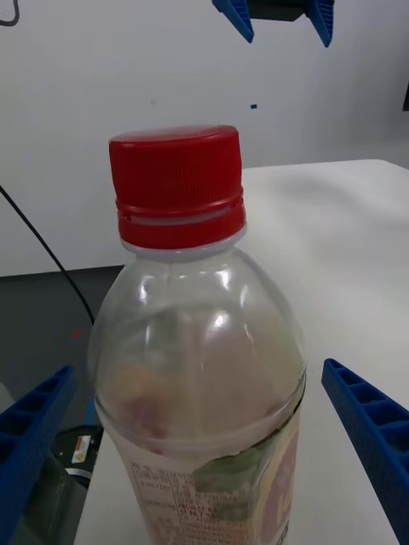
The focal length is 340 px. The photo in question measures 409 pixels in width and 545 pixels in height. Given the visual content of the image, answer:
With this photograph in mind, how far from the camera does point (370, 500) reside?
195 mm

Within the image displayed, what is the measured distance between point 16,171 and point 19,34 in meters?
0.604

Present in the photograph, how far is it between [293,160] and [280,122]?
0.696 feet

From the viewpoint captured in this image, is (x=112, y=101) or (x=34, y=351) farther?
(x=112, y=101)

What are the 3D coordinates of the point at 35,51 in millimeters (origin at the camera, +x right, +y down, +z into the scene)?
(-733, -991, 1465)

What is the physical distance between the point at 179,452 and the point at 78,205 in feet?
6.316

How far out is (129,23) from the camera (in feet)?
4.745

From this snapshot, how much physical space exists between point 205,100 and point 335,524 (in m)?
1.752

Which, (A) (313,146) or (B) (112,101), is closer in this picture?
(B) (112,101)

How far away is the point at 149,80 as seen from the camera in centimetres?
156.6

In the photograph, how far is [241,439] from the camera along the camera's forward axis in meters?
0.083

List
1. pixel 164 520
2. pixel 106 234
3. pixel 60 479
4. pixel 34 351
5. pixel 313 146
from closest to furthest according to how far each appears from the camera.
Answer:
1. pixel 164 520
2. pixel 60 479
3. pixel 34 351
4. pixel 313 146
5. pixel 106 234

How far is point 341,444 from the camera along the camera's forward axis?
0.226 metres

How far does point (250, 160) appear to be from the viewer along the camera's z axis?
1.785m

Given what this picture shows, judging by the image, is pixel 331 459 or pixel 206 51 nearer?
pixel 331 459

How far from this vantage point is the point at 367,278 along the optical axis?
411mm

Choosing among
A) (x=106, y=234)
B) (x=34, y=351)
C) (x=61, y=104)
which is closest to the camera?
(x=34, y=351)

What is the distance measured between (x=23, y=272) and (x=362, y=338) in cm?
206.1

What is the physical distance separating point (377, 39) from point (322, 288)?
172.2cm

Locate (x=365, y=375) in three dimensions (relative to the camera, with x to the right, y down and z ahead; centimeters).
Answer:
(13.7, 8.4, 27.8)

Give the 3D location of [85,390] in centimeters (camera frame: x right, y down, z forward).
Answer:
(-43.1, 43.0, 124.5)

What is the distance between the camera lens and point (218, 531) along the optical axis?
0.337ft

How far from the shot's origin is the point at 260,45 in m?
1.526
